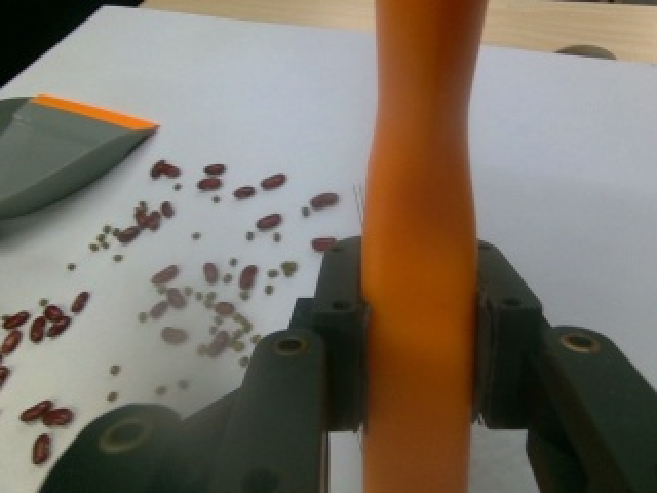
In this picture, how far from the camera is point (432, 337) in inches? Use a full sentence.
Answer: Measured from the camera, point (432, 337) is 3.1 inches away.
At what distance from the camera does point (588, 159) appear in inches? Use a full sentence.
Answer: Relative to the camera, point (588, 159) sits at a depth of 9.6 inches.
How far off is point (325, 70) from point (655, 64) in inches? Tell me briefly.
Answer: Straight-line distance, point (655, 64) to point (325, 70): 9.2 inches.
Can you tell how far point (325, 70) is from the camera in inches? Use a full sentence.
Answer: The estimated depth of point (325, 70) from the camera is 14.3 inches.
How far does the camera sit from point (111, 397) in inches? Use a full sentence.
Answer: Along the camera's viewing axis, point (111, 397) is 9.6 inches out.
What's the z-distance of point (530, 109) from the camera in inches? Use a full sentence.
Answer: Point (530, 109) is at a depth of 10.9 inches.
please estimate depth for point (173, 239)
(in inches) Use a full sentence.
Answer: Point (173, 239) sits 11.9 inches from the camera.
Report the depth value at point (655, 64). (in inches) Use a full sentence.
Answer: The z-distance from the camera to point (655, 64) is 10.6 inches.
